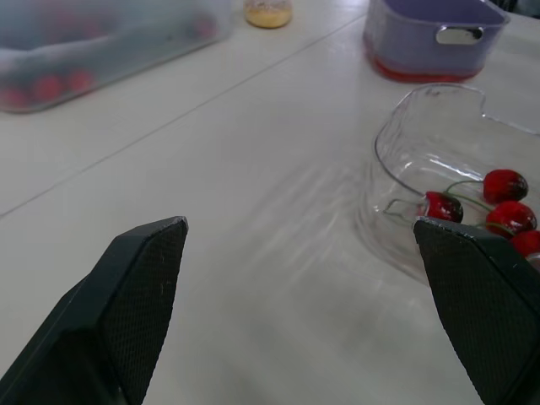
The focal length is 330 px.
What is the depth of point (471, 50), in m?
0.395
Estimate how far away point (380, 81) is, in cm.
41.5
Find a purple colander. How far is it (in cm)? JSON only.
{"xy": [426, 29], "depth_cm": 37.0}
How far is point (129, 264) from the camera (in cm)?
6.6
